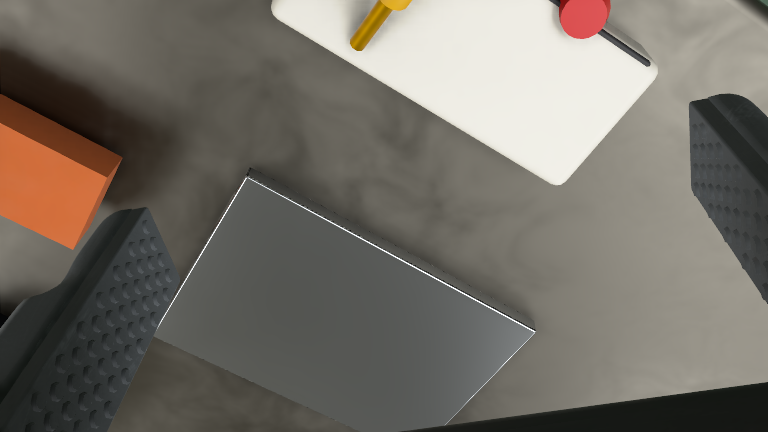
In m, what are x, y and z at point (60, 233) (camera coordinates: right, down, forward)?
(-0.229, 0.012, 0.517)

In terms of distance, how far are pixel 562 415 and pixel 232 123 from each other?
475 millimetres

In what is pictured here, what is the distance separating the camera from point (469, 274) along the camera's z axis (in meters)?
0.57

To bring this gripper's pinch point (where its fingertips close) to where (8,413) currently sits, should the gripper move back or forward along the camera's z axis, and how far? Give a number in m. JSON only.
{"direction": "back", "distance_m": 0.048}

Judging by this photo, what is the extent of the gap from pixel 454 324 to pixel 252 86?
0.24 meters

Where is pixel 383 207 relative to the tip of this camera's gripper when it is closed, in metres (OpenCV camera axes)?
(-0.006, -0.002, 0.394)

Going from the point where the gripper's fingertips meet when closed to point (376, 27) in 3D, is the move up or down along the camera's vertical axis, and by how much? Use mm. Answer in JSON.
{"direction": "up", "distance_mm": 103}

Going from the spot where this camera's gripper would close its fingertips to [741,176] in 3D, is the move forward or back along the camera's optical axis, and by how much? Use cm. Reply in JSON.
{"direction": "back", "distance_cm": 3.6}

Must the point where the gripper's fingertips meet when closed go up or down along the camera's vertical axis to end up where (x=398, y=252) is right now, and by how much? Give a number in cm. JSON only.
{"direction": "down", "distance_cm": 3.2}

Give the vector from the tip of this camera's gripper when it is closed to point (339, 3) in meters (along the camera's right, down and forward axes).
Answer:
(-0.032, -0.119, 0.270)

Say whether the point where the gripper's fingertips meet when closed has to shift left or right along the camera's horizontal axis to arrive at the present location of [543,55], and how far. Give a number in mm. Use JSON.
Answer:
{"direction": "right", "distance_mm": 89}

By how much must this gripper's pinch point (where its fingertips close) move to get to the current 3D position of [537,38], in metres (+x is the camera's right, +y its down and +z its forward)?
(0.084, -0.100, 0.276)

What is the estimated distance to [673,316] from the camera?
588mm

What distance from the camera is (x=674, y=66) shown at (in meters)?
0.48

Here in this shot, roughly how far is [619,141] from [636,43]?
77 millimetres

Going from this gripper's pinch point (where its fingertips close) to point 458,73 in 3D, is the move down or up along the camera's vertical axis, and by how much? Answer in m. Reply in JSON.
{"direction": "up", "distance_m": 0.082}

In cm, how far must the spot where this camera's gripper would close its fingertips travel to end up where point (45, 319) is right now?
7.3

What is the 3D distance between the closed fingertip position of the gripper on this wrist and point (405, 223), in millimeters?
400

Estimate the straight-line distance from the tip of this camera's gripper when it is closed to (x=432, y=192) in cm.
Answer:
38.7

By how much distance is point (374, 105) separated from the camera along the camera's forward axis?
1.652 feet
